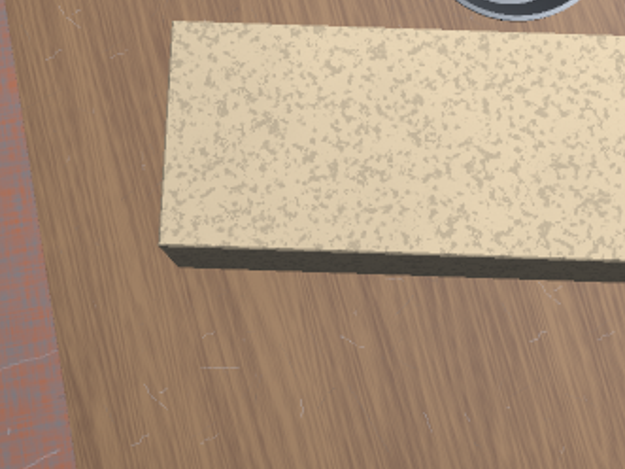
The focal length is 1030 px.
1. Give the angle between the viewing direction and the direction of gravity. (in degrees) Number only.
9
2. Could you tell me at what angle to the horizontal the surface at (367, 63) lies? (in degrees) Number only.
0
